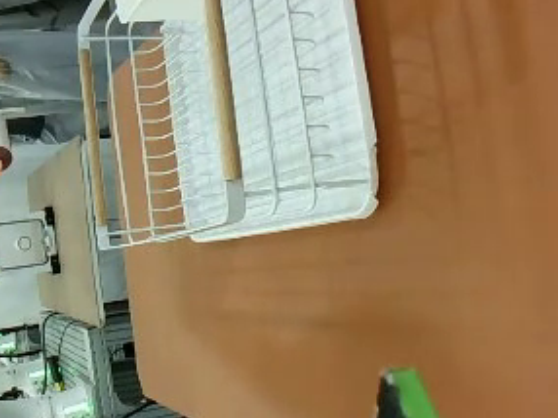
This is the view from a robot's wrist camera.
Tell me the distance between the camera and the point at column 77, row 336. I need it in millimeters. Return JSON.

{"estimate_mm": 2099}

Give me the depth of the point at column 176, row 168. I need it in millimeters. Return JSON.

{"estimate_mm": 1036}

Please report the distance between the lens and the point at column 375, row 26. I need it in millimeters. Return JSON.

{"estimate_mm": 598}

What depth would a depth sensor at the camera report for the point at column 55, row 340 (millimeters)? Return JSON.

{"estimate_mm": 2360}

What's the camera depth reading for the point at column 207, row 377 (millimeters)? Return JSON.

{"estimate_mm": 1031}

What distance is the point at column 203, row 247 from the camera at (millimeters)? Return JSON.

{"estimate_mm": 998}

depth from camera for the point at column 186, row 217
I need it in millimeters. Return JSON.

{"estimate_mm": 1007}

